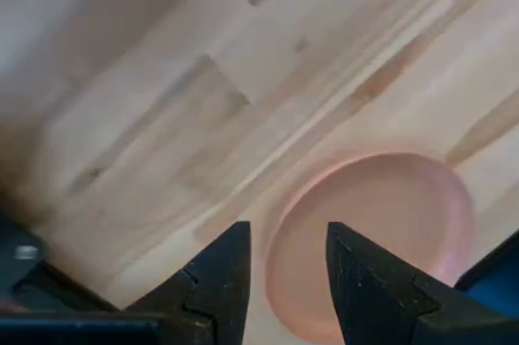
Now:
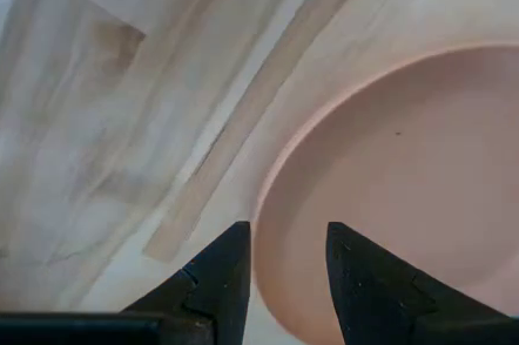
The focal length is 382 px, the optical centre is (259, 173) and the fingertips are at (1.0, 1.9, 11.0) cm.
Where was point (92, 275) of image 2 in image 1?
[154, 242]
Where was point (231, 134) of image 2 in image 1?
[275, 169]
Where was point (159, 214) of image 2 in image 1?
[214, 209]
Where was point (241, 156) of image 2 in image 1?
[274, 185]
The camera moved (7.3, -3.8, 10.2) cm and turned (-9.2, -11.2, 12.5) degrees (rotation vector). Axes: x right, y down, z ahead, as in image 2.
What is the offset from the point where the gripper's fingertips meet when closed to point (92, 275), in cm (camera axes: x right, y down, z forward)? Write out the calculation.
In image 1: (154, 242)
Lens distortion: small
Without the rotation = (154, 242) rotated by (9.2, 11.2, -12.5) degrees = (242, 191)
Disparity in x = 242 - 92 = 150 px
Pixels from centre = 242 - 259 = -17 px
Depth = (focal length * move right - pixels from centre * move ahead) / disparity = (382 * 7.3 - (-17) * 10.2) / 150 = (2788.6 - (-173.4)) / 150 = 2962 / 150 = 19.7 cm
Right of the camera = (x - centre x) * depth / focal length = (92 - 259) * 19.7 / 382 = -8.6 cm
Down from the camera = (y - centre y) * depth / focal length = (275 - 173) * 19.7 / 382 = 5.3 cm
From the fingertips = (right, down, depth) - fingertips = (-8.6, 5.3, 19.7) - (1.0, 1.9, 11.0) = (-9.6, 3.4, 8.7) cm
Between the fingers? no
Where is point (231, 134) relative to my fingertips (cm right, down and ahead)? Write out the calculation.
In image 1: (275, 169)
Lens distortion: small
Without the rotation = (275, 169) rotated by (9.2, 11.2, -12.5) degrees = (344, 94)
Disparity in x = 344 - 231 = 113 px
Pixels from centre = 344 - 259 = 85 px
Depth = (focal length * move right - pixels from centre * move ahead) / disparity = (382 * 7.3 - 85 * 10.2) / 113 = (2788.6 - 867) / 113 = 1921.6 / 113 = 17.0 cm
Right of the camera = (x - centre x) * depth / focal length = (231 - 259) * 17.0 / 382 = -1.2 cm
Down from the camera = (y - centre y) * depth / focal length = (134 - 173) * 17.0 / 382 = -1.7 cm
From the fingertips = (right, down, depth) - fingertips = (-1.2, -1.7, 17.0) - (1.0, 1.9, 11.0) = (-2.2, -3.6, 6.0) cm
Between the fingers? no
